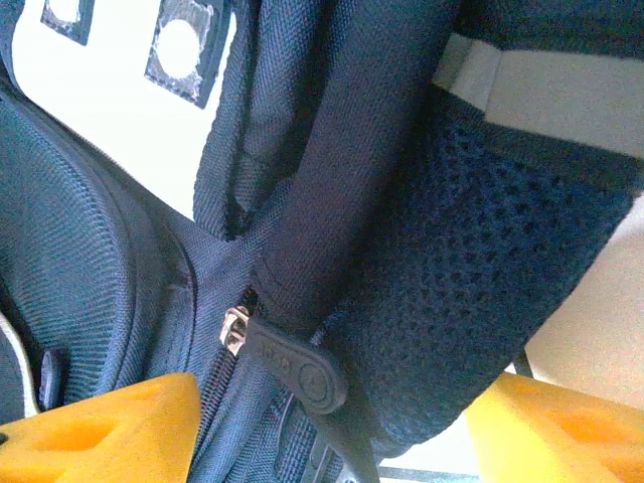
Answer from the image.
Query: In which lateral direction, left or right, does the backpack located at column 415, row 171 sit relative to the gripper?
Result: right
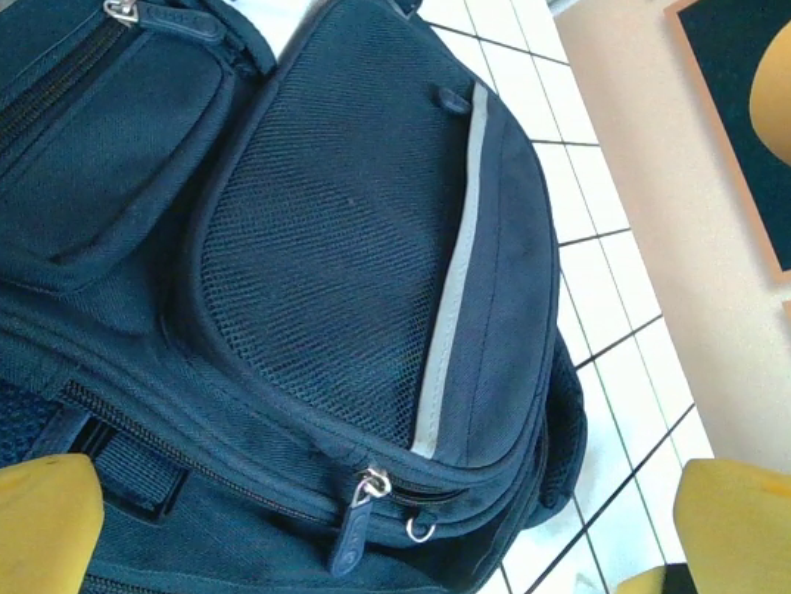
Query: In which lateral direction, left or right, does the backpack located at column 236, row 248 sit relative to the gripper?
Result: left
